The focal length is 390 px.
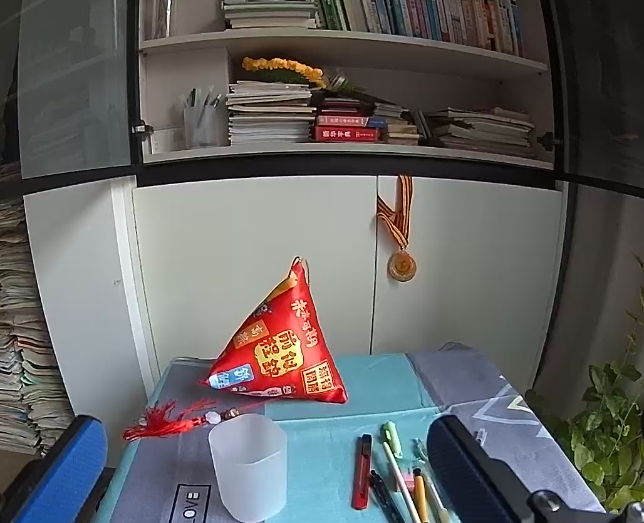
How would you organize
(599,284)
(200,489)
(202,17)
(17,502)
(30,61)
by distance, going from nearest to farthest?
(17,502), (200,489), (30,61), (202,17), (599,284)

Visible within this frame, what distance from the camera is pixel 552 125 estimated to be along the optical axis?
2.765 feet

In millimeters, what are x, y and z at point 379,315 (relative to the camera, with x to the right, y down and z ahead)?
(137, 124, 890)

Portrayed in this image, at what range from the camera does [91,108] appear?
0.623m

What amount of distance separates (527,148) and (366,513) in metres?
1.003

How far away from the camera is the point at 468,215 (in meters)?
0.854

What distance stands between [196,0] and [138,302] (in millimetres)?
741

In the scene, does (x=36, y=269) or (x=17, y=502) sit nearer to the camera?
(x=17, y=502)

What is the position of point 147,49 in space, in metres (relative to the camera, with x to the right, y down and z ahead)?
(-0.368, -0.492, 0.707)

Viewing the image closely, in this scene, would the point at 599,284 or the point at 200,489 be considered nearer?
the point at 200,489

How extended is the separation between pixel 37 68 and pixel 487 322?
123.5cm

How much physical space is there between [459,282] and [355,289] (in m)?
0.261

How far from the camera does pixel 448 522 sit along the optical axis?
31.6 centimetres

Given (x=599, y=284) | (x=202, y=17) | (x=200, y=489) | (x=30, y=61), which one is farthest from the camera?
(x=599, y=284)

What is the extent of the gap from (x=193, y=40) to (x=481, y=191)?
72.8cm

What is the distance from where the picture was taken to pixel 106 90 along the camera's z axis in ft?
2.139

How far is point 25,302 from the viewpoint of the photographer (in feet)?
2.560

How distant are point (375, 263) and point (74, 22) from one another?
0.866 metres

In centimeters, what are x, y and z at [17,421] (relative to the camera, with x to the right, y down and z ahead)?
(-98.1, 49.6, 87.3)

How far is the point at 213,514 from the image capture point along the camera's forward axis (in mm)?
327

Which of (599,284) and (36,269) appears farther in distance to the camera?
(599,284)

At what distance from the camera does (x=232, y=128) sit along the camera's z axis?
0.804 metres

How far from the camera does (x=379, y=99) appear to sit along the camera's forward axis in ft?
3.324
